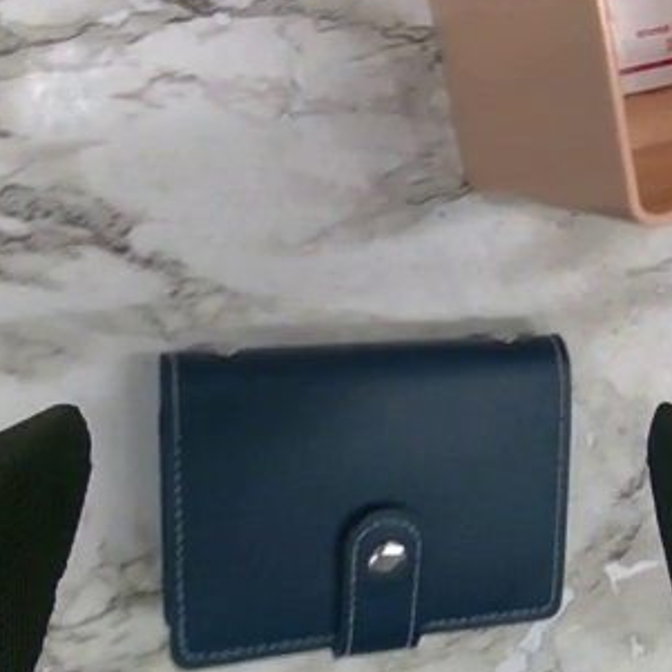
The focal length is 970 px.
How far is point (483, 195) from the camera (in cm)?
25.7
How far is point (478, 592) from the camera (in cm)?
25.4
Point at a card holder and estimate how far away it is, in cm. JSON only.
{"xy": [362, 458], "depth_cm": 23.9}
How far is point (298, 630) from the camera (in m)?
0.24
